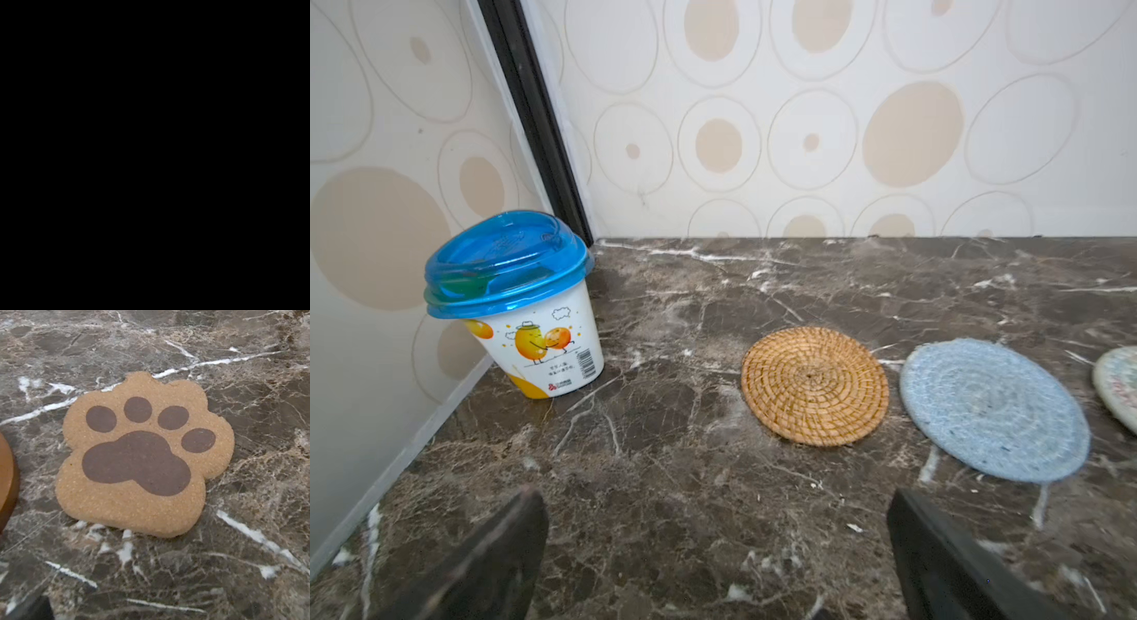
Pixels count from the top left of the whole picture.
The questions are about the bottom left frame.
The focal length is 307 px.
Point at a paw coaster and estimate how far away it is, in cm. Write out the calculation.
Position in the image: (144, 453)
Edge pixels: (64, 435), (225, 469)
Size in the image = sqrt((225 - 64)**2 + (469 - 435)**2) = 165 px
Real size ~ 10.8 cm
Distance from the camera = focal length * real size / size in the image = 307 * 10.8 / 165 = 20.1 cm
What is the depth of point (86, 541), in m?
0.170
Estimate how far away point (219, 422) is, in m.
0.224
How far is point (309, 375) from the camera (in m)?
0.279
